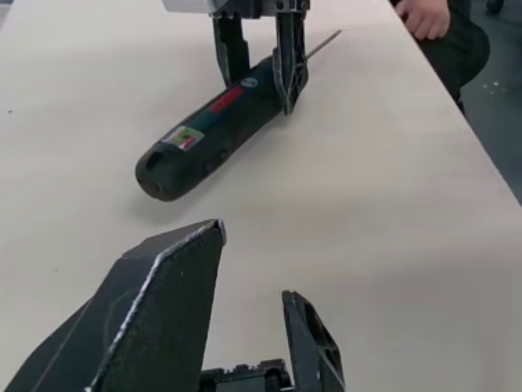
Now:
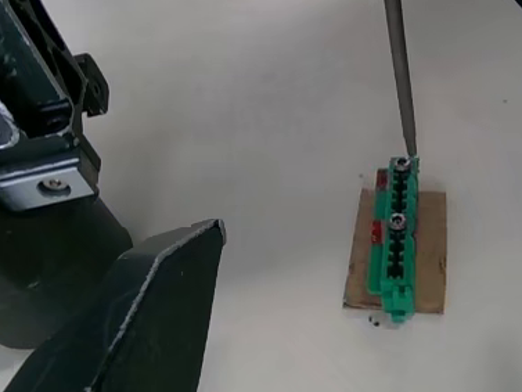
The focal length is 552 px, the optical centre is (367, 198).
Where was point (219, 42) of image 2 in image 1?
[355, 289]
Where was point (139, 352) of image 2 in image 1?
on the gripper
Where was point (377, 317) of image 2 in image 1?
out of view
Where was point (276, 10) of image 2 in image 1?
[394, 263]
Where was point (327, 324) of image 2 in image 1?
out of view
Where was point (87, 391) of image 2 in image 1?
on the gripper
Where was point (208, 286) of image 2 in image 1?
on the gripper
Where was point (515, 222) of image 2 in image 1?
out of view
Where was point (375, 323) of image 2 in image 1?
out of view
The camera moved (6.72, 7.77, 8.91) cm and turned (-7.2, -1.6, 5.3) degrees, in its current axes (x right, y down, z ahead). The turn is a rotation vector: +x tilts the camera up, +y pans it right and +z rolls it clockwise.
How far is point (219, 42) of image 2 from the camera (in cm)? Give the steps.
In image 1: (355, 289)
Lens distortion: small
With the camera's turn undone = (355, 289) rotated by (7.2, 1.6, -5.3) degrees = (376, 219)
Disparity in y = 219 - 42 = 177 px
Pixels from centre = 219 - 198 = 21 px
Depth = (focal length * move down - pixels from centre * move ahead) / disparity = (552 * 7.77 - 21 * 8.91) / 177 = (4289.04 - 187.11) / 177 = 4101.93 / 177 = 23.2 cm
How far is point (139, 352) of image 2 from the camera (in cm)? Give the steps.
In image 1: it moves with the camera, so can't triangulate
Depth ~ 6.6 cm
